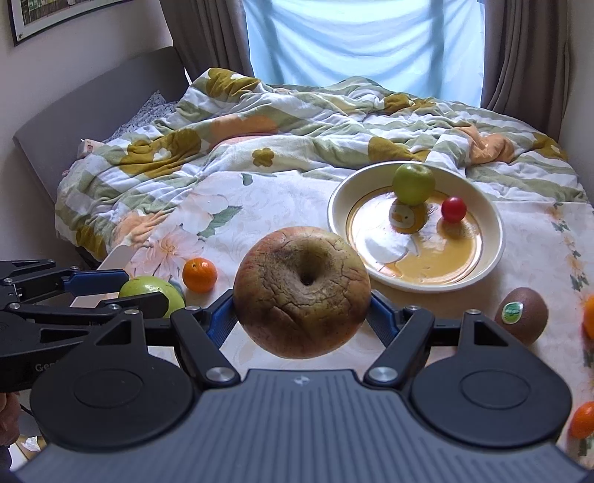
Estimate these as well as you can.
Prompt: Raising the minimum range of a depth filter until one of the kiwi or the cherry tomato at [452, 207] is dropped, which goes first?
Response: The kiwi

Prompt: If the gripper is at the image centre, which way, right or left, must it move in the image to reach the kiwi?
Response: Right

Prompt: Sorting objects by depth in ascending order, with depth measured from the camera, which comes last, the cherry tomato at [452, 207] or the kiwi?
Response: The cherry tomato

Prompt: Which side of the image, right or left, is nearer to the kiwi?
Response: Right

